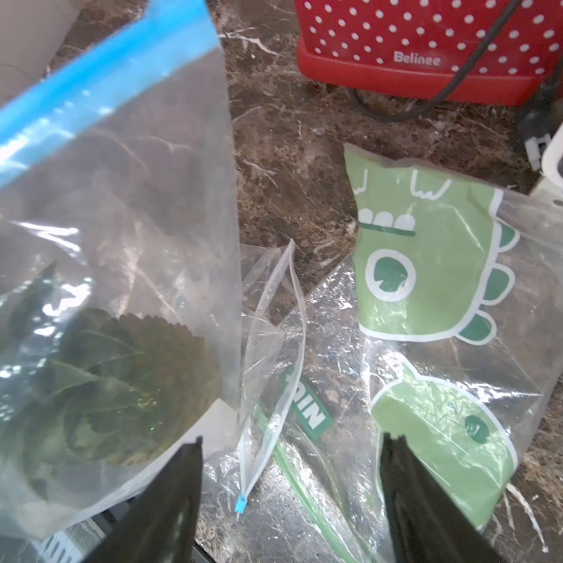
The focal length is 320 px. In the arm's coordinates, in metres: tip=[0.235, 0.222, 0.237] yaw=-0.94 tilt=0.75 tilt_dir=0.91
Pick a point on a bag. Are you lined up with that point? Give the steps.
Bag: at (445, 315)
Spot straight below the gripper: (350, 396)
Offset right in the picture ≈ 0.078 m
Offset up in the picture ≈ 0.062 m
Picture right, in the arm's axes = (cos(yaw), sin(yaw)) = (cos(-0.94), sin(-0.94)) = (0.590, -0.808)
Picture up, in the arm's axes = (-sin(yaw), cos(yaw)) = (0.808, 0.590)
Move = offset right × picture right + offset up × picture up = 0.078 × (0.590, -0.808) + 0.062 × (0.808, 0.590) = (0.096, -0.026) m
New position = tip + move = (0.235, 0.222) + (0.096, -0.026) = (0.331, 0.196) m
Length of the move = √(0.096² + (-0.026)²) = 0.099 m
Lined up (within 0.02 m)? 0.099 ≥ 0.02, so no
